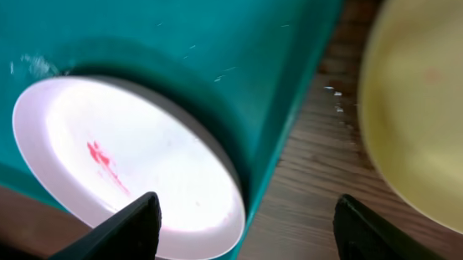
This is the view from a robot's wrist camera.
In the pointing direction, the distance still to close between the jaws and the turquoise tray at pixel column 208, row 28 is 0.073 m.
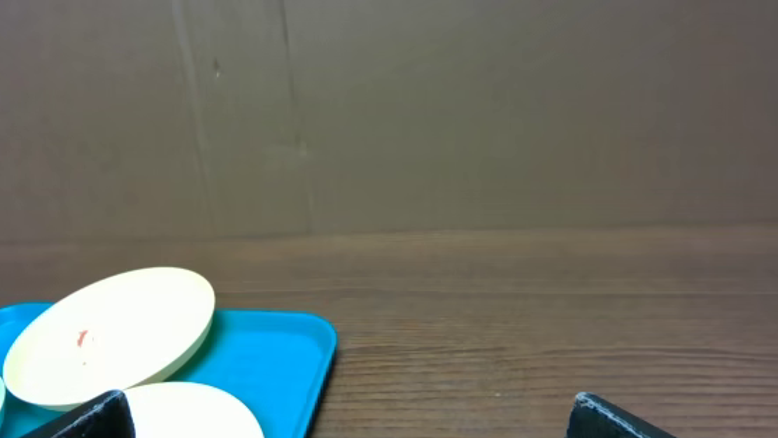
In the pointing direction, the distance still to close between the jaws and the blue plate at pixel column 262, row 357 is 0.253 m.
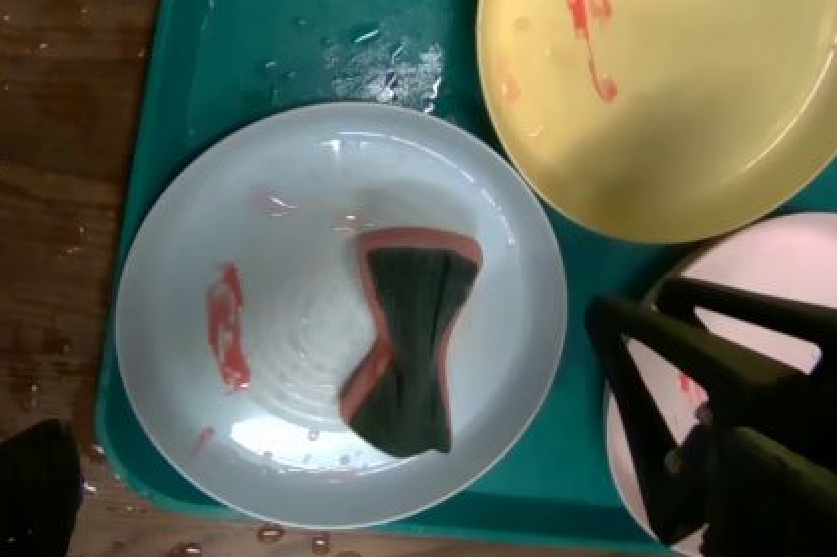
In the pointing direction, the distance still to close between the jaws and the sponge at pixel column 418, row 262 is 0.153 m.
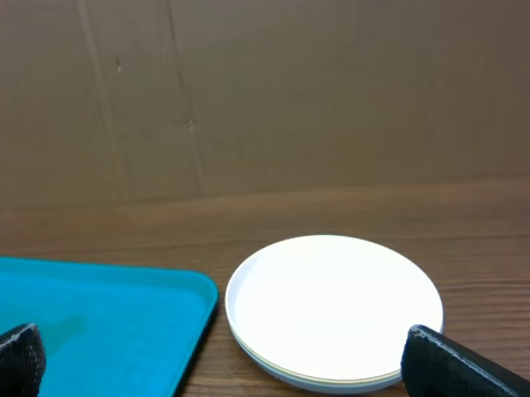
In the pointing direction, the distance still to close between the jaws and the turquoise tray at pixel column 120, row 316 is 0.236 m.
